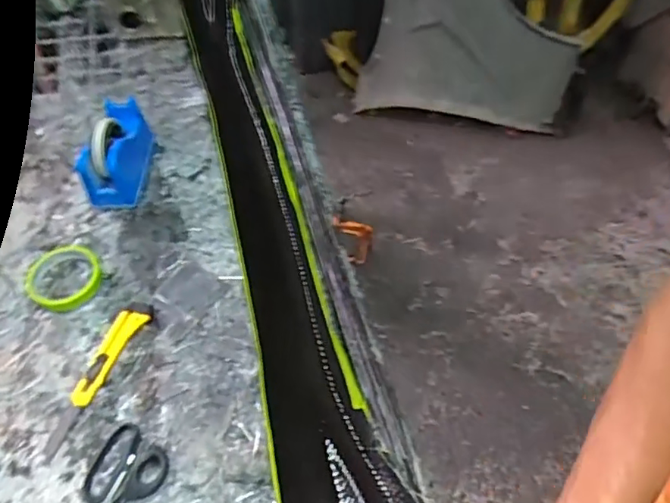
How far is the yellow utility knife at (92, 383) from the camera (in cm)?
68.4
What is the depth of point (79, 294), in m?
0.749
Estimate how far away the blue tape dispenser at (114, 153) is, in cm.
86.0
